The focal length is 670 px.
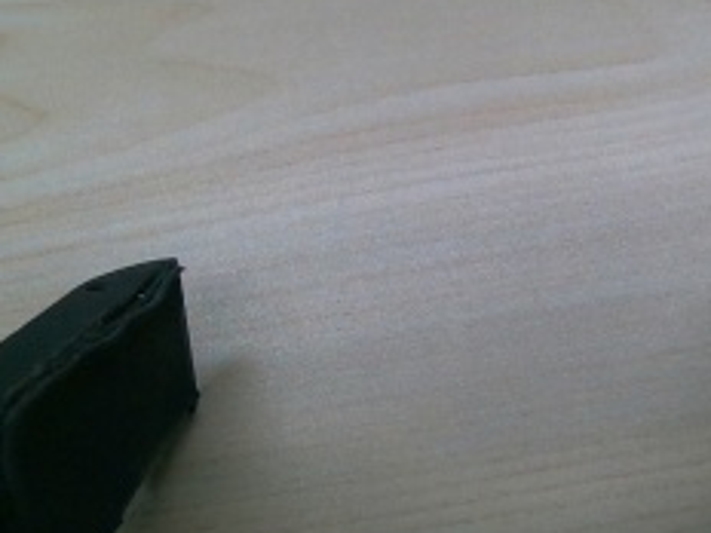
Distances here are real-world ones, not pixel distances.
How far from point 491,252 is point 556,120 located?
0.03 metres

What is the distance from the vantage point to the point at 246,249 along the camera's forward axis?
114mm

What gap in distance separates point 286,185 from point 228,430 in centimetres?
4.2

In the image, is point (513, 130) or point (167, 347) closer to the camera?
point (167, 347)

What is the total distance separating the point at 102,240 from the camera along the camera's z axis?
118 mm

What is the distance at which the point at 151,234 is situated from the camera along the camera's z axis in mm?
117

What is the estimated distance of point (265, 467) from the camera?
9.9cm

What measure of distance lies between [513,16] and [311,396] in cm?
8.3

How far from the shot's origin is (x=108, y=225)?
11.9 centimetres

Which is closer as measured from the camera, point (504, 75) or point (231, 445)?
point (231, 445)

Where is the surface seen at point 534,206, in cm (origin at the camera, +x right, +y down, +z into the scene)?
(3.1, -1.0, 11.0)

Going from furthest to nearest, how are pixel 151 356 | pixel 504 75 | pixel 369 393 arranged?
pixel 504 75 > pixel 369 393 > pixel 151 356

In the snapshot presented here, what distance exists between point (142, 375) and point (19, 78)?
0.276 ft

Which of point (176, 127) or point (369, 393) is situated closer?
point (369, 393)

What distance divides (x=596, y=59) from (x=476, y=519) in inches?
3.36

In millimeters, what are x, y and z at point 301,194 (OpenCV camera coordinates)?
(-9, -12, 117)

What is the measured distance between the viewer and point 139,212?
11.9cm

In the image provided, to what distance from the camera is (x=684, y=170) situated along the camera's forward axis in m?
0.11

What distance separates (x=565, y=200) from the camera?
11.0 centimetres

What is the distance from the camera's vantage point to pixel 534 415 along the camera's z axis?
0.10m

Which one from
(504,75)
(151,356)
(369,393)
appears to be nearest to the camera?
(151,356)

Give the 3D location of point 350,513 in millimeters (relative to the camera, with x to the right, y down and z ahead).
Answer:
(0, 34, 94)
